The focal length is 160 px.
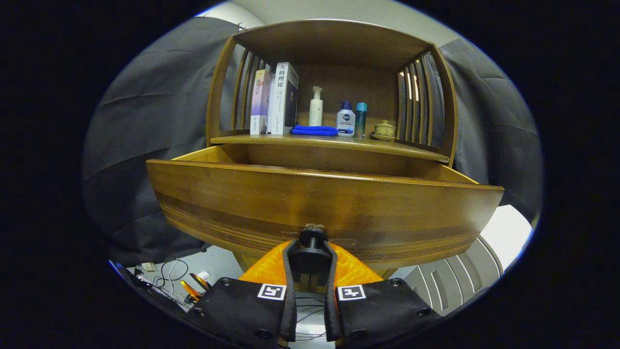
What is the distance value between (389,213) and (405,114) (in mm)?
506

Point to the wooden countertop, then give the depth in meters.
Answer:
(411, 150), 0.266 meters

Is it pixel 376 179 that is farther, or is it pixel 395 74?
pixel 395 74

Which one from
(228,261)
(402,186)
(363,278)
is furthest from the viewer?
(228,261)

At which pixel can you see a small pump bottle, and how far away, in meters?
(346, 119), 0.460 meters

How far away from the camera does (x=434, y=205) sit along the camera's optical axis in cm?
12.5

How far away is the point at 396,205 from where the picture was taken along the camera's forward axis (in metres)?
0.128

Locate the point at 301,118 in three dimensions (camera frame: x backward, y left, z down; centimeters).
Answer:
(-57.4, 4.6, -27.6)

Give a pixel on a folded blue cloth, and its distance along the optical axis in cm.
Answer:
(314, 130), 43.7 cm

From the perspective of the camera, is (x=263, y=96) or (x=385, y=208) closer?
(x=385, y=208)

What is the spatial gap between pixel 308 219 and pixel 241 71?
19.25 inches

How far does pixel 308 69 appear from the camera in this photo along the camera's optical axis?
1.625 ft

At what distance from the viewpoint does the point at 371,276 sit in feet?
0.255

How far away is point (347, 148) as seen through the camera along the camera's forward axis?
266 millimetres

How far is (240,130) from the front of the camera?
0.411 metres

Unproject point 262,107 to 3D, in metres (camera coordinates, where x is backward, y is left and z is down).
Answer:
(-0.392, 0.145, -0.239)

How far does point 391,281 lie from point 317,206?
0.091m

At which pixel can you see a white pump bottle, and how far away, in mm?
(315,108), 465 mm

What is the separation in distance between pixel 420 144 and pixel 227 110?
0.902 m

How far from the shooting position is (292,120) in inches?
19.29

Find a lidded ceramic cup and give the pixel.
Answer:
[385,129]

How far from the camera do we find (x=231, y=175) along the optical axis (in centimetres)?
13.2
